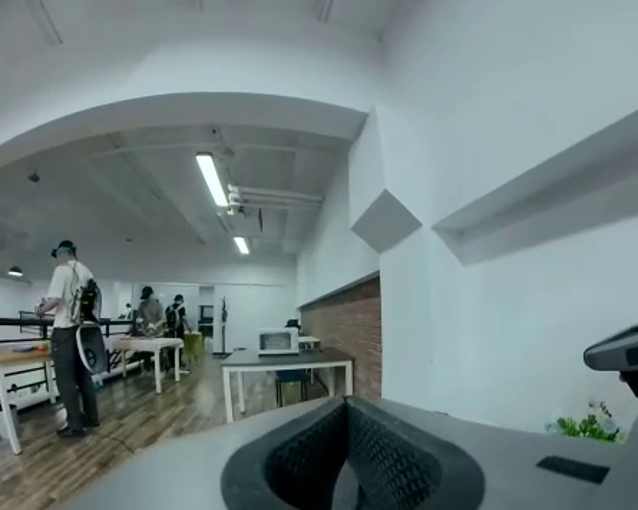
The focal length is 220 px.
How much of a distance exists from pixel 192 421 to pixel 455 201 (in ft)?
10.696

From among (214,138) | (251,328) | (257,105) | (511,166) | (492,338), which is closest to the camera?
(511,166)

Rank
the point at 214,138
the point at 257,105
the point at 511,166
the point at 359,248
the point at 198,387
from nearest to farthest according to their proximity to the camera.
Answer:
the point at 511,166, the point at 257,105, the point at 359,248, the point at 214,138, the point at 198,387

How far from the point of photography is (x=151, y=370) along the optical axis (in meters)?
3.918

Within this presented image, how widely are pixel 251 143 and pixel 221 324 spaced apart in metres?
4.732

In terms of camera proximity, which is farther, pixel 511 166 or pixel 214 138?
pixel 214 138

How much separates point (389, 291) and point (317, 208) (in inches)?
110.14

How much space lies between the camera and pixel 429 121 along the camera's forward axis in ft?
2.829

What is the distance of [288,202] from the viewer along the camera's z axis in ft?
11.594

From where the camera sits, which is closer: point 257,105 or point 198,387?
point 257,105

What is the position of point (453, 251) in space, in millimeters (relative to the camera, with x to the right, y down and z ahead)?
(561, -31, 815)

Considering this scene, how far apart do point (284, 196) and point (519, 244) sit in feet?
10.454

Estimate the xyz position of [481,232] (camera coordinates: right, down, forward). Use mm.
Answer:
(627, -109, 724)

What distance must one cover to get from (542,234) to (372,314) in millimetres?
1438

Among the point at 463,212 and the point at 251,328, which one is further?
the point at 251,328

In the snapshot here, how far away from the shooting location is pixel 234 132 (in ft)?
8.590

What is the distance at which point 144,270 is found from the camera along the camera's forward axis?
4.963 m

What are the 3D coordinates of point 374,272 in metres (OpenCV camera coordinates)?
(0.378, 0.117, 1.435)

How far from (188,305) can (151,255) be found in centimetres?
166.5

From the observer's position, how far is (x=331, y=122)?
1.201 metres

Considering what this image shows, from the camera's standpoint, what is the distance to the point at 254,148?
2.929 m

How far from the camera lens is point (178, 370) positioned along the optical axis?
3761 millimetres

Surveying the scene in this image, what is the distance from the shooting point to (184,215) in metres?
4.702
